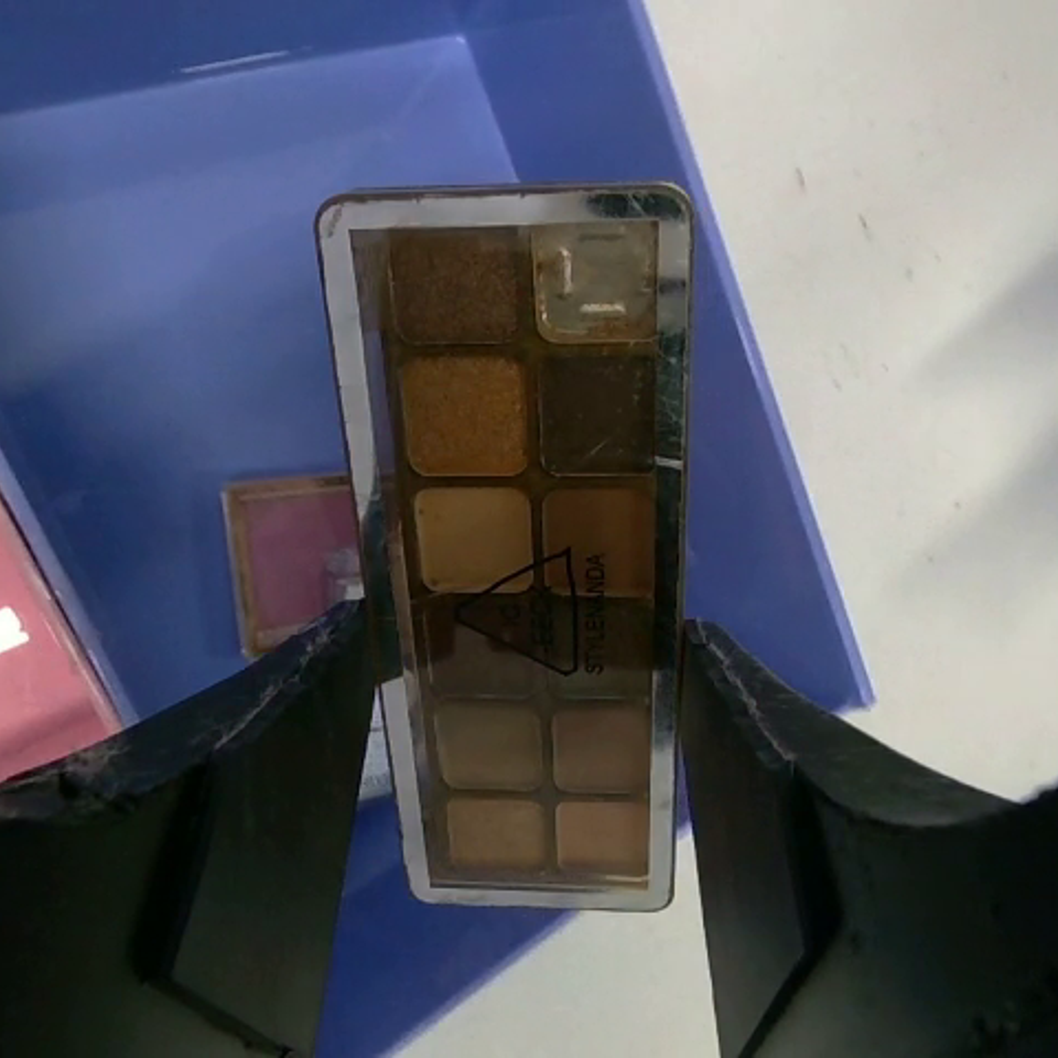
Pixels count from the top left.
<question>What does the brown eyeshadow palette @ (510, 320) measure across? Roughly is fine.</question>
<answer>approximately 5 centimeters</answer>
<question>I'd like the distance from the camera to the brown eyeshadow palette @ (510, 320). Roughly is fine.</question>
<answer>approximately 12 centimeters</answer>
